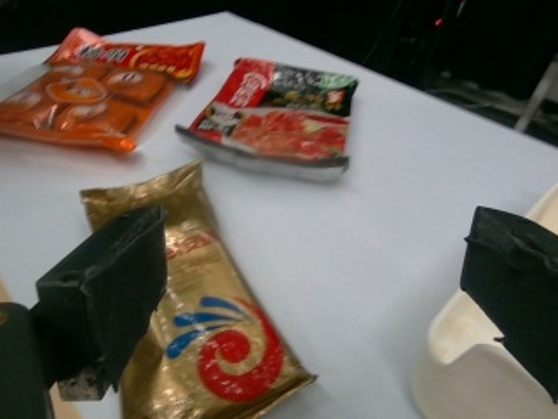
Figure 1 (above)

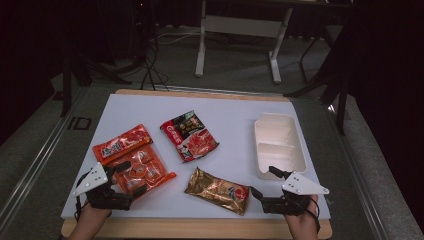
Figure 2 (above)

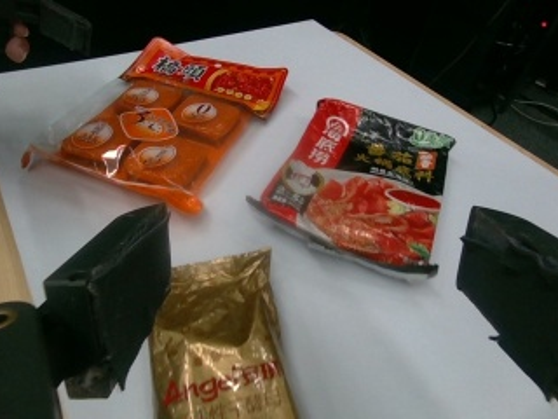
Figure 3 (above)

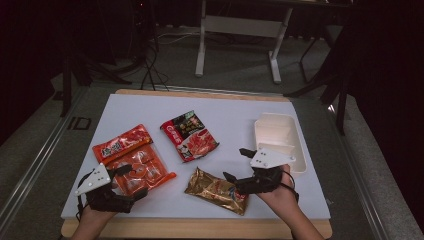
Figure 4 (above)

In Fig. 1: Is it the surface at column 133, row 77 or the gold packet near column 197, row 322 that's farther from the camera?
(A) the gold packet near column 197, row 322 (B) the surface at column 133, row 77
B
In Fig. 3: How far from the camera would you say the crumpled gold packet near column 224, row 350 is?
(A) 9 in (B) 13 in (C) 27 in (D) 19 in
A
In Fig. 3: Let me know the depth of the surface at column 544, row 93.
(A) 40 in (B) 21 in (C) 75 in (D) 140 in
C
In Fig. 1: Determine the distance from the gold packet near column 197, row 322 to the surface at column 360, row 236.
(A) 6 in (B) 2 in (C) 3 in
A
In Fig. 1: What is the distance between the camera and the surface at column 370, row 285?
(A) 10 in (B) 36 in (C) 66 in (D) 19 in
A
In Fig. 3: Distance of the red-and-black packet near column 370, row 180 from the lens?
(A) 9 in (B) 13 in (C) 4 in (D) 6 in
B
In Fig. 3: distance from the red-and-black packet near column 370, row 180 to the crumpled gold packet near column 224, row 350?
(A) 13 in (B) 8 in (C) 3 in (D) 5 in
B
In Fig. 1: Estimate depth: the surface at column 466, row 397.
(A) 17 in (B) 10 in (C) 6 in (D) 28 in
C
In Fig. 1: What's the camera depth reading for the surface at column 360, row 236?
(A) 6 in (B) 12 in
B
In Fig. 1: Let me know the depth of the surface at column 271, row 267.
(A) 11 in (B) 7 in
A
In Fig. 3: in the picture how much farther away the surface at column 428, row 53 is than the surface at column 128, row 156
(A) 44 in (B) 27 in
A
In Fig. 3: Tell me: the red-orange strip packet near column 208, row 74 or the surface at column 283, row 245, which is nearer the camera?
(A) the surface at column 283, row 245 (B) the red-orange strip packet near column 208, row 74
A
